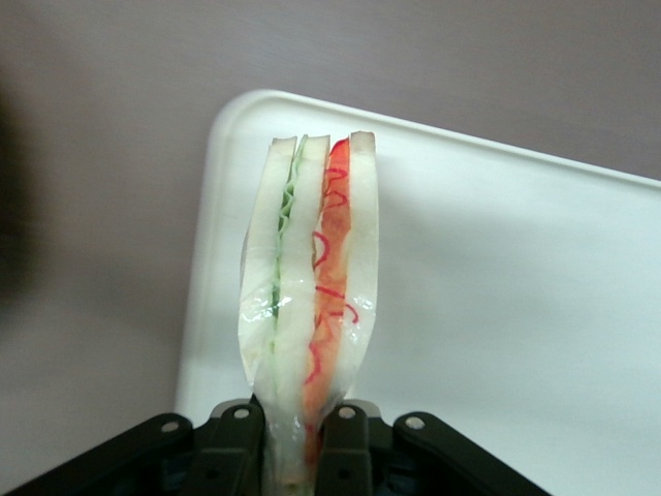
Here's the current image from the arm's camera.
Which of point (348, 241) or point (384, 417) is the shorter distance from the camera?
Options: point (384, 417) | point (348, 241)

point (348, 241)

Report the depth value at point (121, 210).
Options: 12.3 centimetres | 25.0 centimetres

25.0 centimetres

Figure out whether point (191, 353) or point (334, 184) is nearer the camera.
Options: point (191, 353) | point (334, 184)

point (334, 184)

How far does point (542, 149) sit from point (323, 65)?
Options: 13.2 centimetres | 22.6 centimetres

13.2 centimetres

From where this photo was taken, how far away is point (542, 149)?
Options: 10.8 centimetres | 22.5 centimetres | 47.0 centimetres

22.5 centimetres

How far is point (323, 65) from where the picture was taken?
Options: 10.3 centimetres | 32.3 centimetres | 22.1 centimetres | 15.1 centimetres

22.1 centimetres

How far apart are point (384, 417) and point (191, 353) in real space, point to point?
Options: 33.9 centimetres | 52.5 centimetres | 14.1 centimetres | 21.9 centimetres

14.1 centimetres

